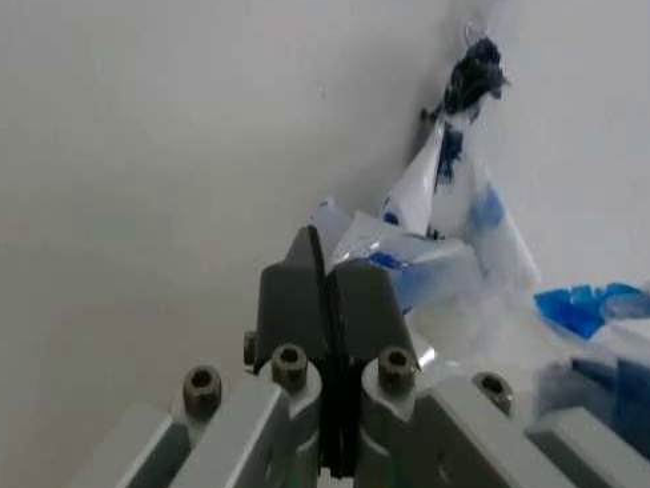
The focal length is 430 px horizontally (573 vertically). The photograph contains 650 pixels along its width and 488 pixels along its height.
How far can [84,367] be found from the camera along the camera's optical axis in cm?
44.0

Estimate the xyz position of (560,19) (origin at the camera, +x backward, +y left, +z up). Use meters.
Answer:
(-0.462, -0.236, 0.170)

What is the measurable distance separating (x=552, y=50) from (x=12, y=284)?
0.575 m

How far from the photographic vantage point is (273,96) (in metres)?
0.411

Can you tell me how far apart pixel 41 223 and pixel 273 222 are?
226 mm

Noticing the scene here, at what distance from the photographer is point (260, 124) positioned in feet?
1.362

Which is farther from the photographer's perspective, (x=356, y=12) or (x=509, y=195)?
(x=509, y=195)

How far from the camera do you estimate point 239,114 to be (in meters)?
0.407

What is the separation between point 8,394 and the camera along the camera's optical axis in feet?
1.401

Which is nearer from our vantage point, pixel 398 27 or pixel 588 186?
pixel 398 27

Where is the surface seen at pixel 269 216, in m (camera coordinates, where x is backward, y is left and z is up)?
(-0.444, 0.058, 0.021)

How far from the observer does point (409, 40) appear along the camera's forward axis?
429 millimetres

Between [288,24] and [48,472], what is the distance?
0.457 metres

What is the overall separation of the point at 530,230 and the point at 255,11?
14.25 inches

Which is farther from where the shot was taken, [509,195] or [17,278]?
[509,195]

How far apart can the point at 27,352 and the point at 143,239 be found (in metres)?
0.157

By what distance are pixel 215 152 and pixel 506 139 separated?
30.9cm

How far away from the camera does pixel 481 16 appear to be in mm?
439

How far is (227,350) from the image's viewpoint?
47.6 centimetres

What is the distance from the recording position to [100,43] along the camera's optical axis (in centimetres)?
36.0

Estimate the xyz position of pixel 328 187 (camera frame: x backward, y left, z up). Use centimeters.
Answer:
(-45.1, -0.2, 4.4)
